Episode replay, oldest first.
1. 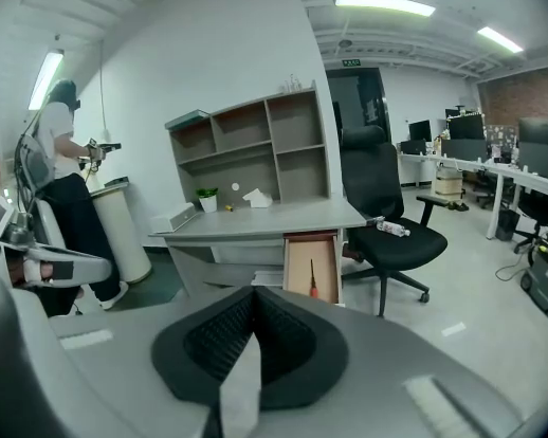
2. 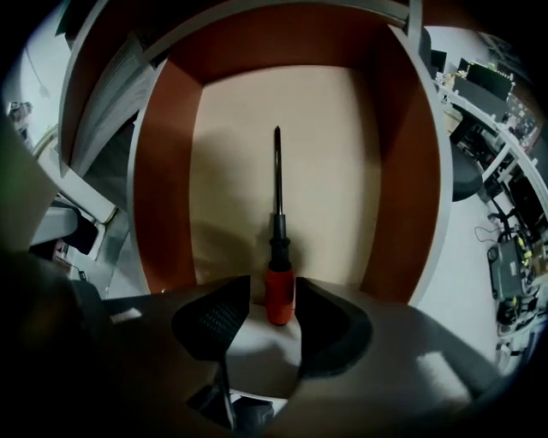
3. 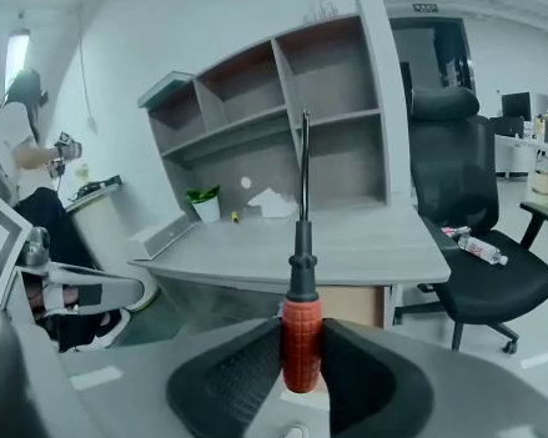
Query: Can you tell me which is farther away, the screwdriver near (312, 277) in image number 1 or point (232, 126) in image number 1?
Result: Point (232, 126) in image number 1 is the farther one.
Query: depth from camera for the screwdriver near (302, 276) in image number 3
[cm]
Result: The camera is 10.1 centimeters from the screwdriver near (302, 276) in image number 3.
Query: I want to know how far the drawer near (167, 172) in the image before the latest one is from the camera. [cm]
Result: The depth is 8.7 centimeters.
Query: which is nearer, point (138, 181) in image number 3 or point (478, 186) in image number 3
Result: It looks like point (478, 186) in image number 3 is nearer.
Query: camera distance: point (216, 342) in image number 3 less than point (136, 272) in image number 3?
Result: yes
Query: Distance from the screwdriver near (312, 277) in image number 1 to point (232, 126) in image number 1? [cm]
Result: It's about 91.7 centimeters.
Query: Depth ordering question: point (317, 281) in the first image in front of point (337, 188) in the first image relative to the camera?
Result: yes
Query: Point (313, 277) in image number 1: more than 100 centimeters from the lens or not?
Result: no
